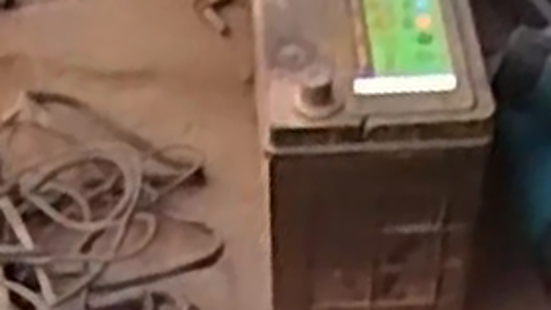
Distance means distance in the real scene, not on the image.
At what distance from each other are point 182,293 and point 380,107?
216 mm

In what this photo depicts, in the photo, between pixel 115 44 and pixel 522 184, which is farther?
pixel 115 44

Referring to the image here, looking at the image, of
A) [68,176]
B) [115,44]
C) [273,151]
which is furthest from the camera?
[115,44]

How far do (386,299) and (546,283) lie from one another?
0.100 meters

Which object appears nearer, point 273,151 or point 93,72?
point 273,151

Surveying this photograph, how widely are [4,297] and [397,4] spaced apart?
0.953ft

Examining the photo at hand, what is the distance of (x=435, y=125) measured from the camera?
75.6 cm

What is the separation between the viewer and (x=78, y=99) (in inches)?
39.21

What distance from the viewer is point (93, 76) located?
1017 mm

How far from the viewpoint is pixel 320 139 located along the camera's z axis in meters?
0.747

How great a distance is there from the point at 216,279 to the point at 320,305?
3.09 inches

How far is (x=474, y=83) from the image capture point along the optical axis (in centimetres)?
77.0

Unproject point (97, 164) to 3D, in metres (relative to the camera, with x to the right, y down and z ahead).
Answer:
(-0.117, 0.007, 0.927)

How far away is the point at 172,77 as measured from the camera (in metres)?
0.992

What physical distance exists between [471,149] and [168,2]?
0.342m

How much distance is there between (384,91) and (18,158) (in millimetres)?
296

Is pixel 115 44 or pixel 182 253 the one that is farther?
pixel 115 44

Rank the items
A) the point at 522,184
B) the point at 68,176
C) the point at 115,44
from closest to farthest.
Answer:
1. the point at 522,184
2. the point at 68,176
3. the point at 115,44

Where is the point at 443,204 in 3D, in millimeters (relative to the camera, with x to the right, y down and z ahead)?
(92, 27, 798)

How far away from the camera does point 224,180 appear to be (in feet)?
3.017

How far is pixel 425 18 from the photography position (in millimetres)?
797

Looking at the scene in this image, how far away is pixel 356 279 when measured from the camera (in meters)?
0.846

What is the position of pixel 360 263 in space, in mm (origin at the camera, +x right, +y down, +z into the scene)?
(49, 63, 834)
